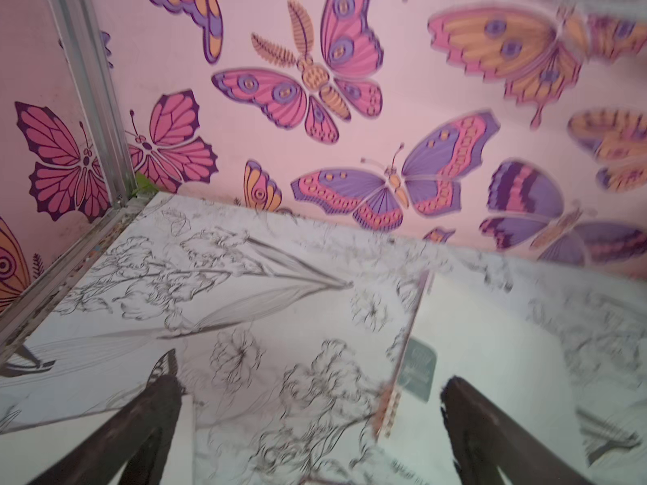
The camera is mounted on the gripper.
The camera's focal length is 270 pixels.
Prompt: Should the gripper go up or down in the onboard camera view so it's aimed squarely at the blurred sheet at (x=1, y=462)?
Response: Head down to aim at the blurred sheet at (x=1, y=462).

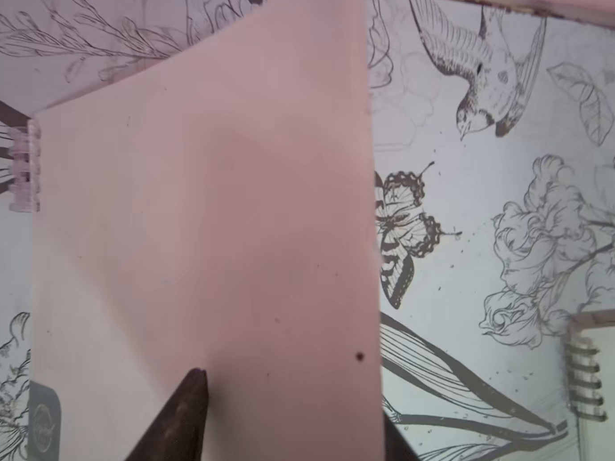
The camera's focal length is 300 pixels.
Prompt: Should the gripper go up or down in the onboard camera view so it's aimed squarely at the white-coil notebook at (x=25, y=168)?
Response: Head up to aim at the white-coil notebook at (x=25, y=168).

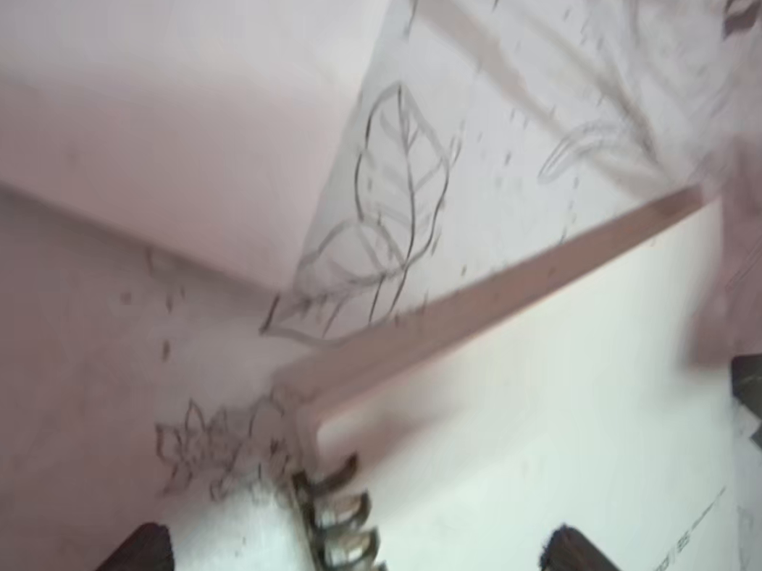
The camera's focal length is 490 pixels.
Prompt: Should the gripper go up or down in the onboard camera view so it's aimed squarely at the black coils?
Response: Head down to aim at the black coils.

